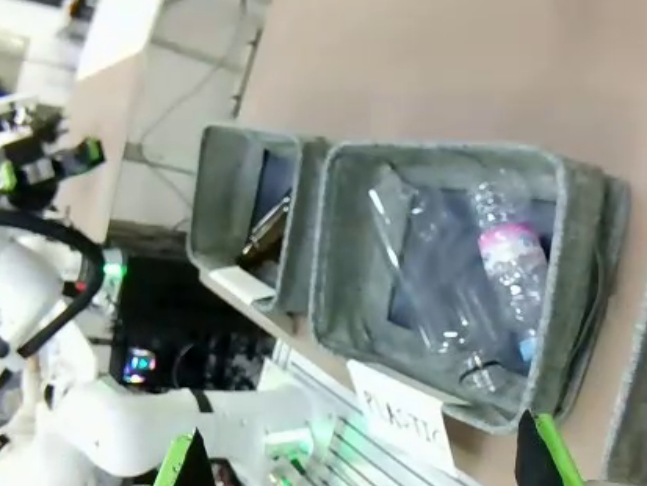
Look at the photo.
the camera and the spot at pixel column 202, row 339 more than 500 cm apart? No
Report the depth value at the spot at pixel column 480, row 478. I need it in centimeters. Just the number. 51.0
Estimate the distance that separates the spot at pixel column 138, row 132 and the spot at pixel column 88, row 433. I need it in centimeters. Just the number. 130.7
How much depth separates the spot at pixel column 398, row 378 from the spot at pixel column 88, row 433 in centimeters? Just the number. 19.5
